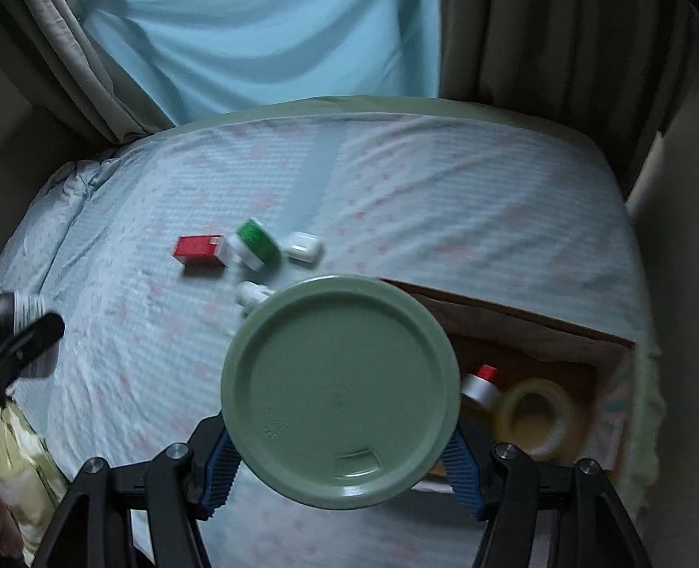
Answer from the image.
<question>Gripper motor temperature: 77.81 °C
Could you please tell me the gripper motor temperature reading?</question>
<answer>The gripper motor temperature reads 77.81 °C.</answer>
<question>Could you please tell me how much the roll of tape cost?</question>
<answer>Sorry, the photo can't show that.</answer>
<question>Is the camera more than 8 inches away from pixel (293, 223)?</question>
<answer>Yes</answer>
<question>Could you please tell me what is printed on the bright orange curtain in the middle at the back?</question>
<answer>The curtain there is actually light blue.</answer>
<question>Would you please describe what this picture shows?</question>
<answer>A gripper holds a round green-lidded object above a cloth-covered surface with an open box and several small items on it, with curtains behind.</answer>
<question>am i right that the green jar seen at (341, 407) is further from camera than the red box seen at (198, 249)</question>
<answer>No</answer>
